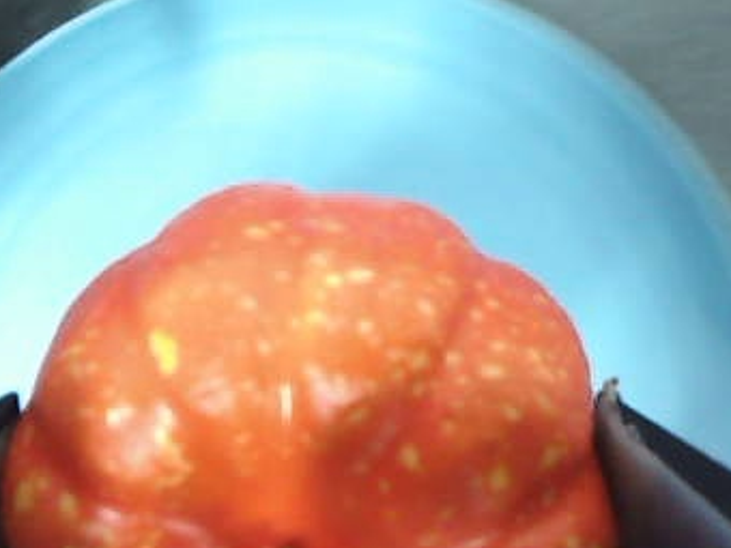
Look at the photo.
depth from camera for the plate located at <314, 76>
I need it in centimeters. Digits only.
23.7
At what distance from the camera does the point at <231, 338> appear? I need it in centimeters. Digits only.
10.2
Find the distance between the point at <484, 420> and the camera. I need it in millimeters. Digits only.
106
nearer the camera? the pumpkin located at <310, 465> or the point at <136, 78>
pumpkin located at <310, 465>
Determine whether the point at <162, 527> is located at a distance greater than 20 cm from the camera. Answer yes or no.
No.
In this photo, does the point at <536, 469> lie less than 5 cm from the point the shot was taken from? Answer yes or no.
No.
